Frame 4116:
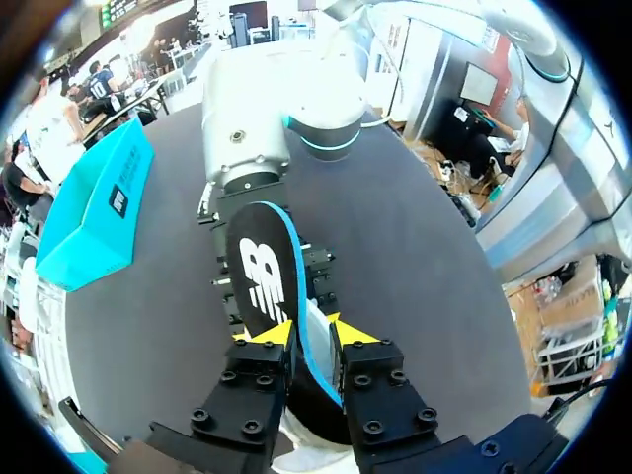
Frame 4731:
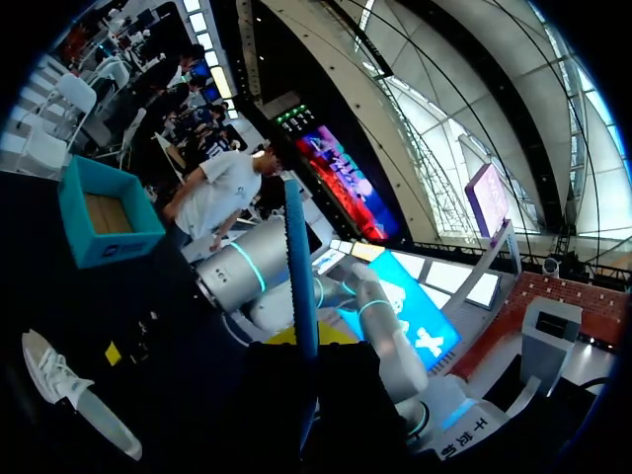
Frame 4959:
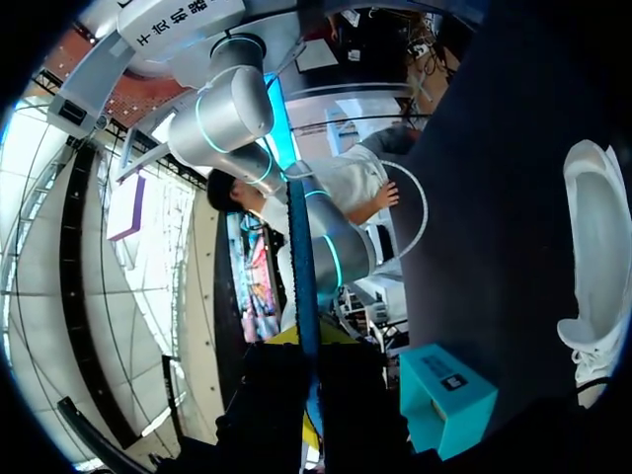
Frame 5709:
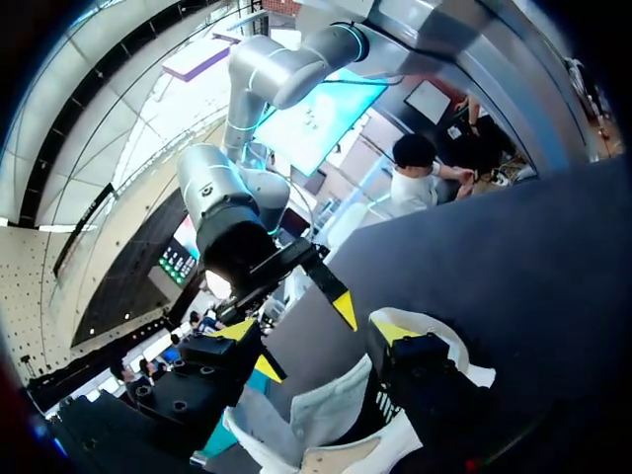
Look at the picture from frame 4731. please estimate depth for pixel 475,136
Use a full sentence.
The distance from the camera to pixel 475,136 comes out to 293.0 cm.
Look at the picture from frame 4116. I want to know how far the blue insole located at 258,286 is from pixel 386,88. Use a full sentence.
The straight-line distance between the blue insole located at 258,286 and pixel 386,88 is 219.5 cm.
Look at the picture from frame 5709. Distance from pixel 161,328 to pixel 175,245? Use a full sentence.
A string stretched from pixel 175,245 to pixel 161,328 would measure 309.3 cm.
